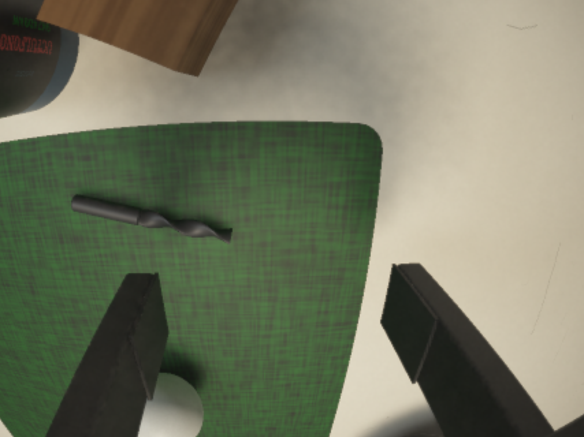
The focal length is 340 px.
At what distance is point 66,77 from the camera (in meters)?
0.10

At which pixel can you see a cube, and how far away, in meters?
(147, 14), 0.067 meters

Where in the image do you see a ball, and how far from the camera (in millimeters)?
(171, 415), 130 millimeters

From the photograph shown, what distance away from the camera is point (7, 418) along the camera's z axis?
6.78 inches

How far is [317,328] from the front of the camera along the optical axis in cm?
16.1

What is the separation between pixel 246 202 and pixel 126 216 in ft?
0.16

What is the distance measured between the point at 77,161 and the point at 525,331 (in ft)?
0.92

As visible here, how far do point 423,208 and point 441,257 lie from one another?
3.0cm

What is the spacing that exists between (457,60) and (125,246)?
16.2cm

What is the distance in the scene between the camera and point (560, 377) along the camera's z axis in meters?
0.23

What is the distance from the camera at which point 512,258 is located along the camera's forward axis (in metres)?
0.17

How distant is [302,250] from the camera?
0.473ft

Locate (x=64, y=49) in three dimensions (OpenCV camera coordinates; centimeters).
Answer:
(-7.8, -6.1, 9.1)

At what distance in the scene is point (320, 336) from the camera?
16.4 centimetres

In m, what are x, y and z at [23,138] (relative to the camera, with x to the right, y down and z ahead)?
(-0.111, -0.035, 0.109)

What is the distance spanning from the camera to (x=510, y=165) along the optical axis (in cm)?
14.4
